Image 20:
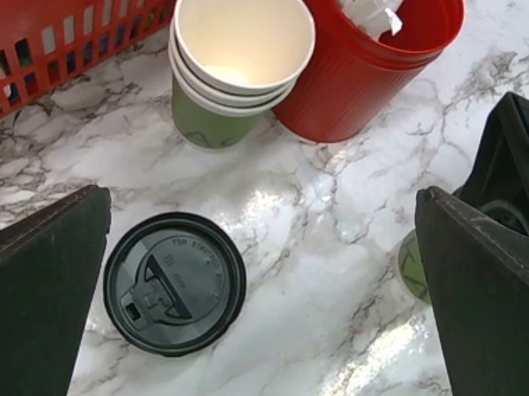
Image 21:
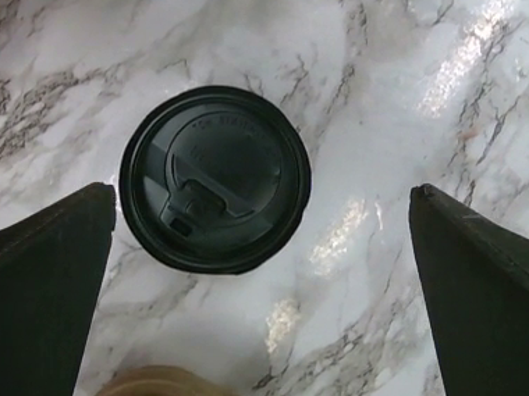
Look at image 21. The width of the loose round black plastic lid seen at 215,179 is 9.4 cm.
